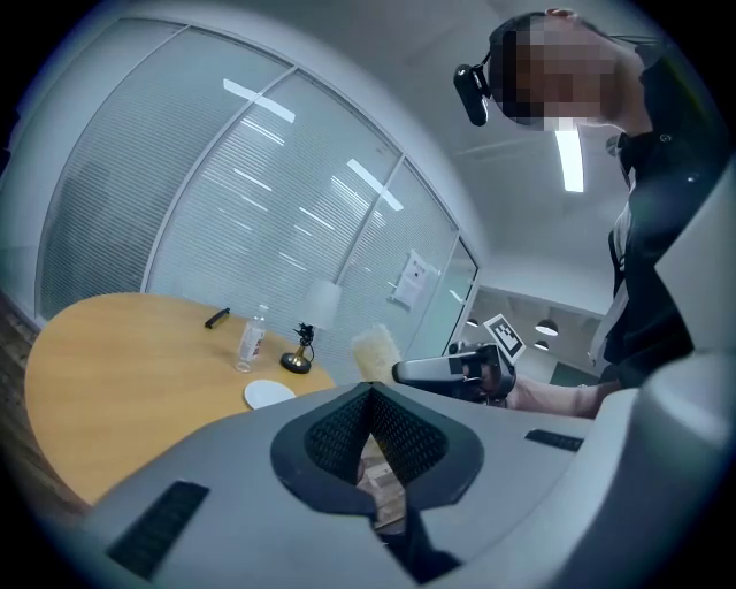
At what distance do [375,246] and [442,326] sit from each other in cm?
155.6

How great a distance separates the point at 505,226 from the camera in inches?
89.93

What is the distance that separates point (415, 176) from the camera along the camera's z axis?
4.653 ft

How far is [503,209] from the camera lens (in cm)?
204.4

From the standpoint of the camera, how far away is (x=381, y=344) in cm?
20.5

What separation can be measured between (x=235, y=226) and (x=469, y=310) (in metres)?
2.98

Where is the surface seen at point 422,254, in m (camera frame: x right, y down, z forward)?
(0.540, -0.393, 1.659)

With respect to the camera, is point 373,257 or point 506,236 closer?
point 373,257

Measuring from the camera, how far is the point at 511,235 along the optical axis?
91.19 inches

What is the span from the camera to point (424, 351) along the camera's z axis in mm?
2094

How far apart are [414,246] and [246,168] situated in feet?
4.69

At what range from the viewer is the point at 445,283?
6.852 ft

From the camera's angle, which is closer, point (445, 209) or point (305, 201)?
point (305, 201)

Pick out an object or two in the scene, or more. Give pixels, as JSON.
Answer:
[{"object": "floor", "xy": [16, 359]}]

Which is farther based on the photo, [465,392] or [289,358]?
[289,358]

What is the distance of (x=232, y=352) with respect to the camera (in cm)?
53.1

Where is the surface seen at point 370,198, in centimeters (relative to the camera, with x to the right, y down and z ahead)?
(2.0, -72.9, 122.0)

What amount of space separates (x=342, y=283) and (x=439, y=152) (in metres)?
1.83
